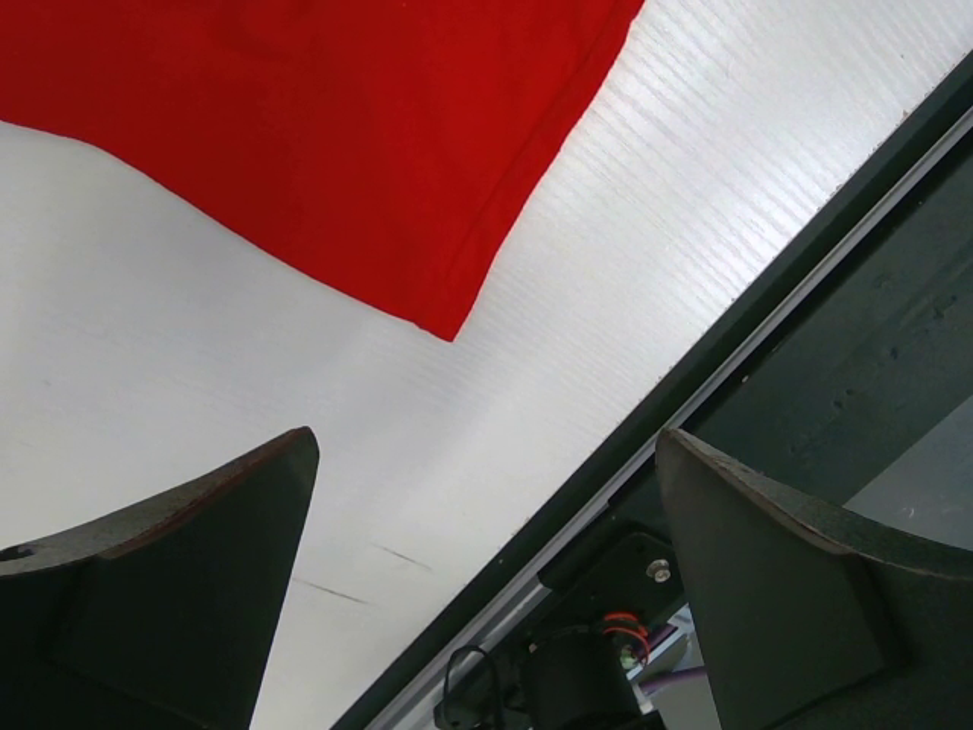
gripper axis vs the red cloth at pixel (x=373, y=140): inside 0.03 metres?
=> Nope.
What advance is still needed to bring the fingertips level with the red cloth at pixel (x=373, y=140)?
=> Roughly 0.120 metres.
